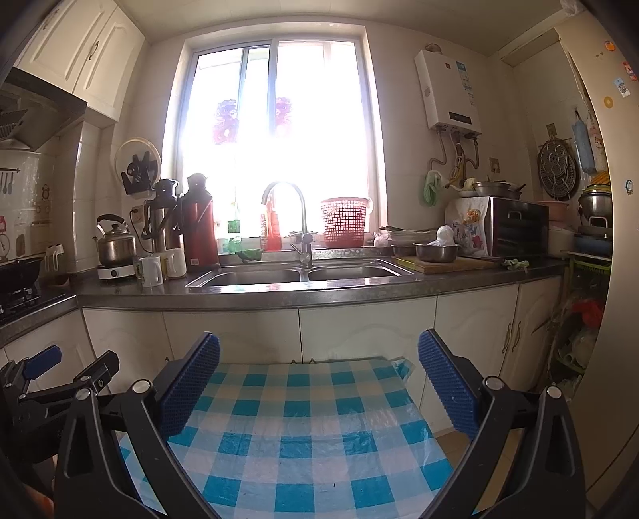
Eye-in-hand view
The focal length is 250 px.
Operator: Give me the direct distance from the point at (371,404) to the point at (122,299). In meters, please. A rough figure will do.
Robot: approx 0.74 m
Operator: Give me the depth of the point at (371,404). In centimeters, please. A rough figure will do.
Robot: Approximately 46 cm.
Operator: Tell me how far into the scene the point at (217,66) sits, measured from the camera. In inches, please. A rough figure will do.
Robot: I'd say 42 in.
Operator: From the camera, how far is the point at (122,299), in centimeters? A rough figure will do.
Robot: Around 56 cm.
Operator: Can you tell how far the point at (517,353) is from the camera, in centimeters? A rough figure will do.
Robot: Estimated at 75 cm.
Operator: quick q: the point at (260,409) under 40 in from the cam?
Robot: yes
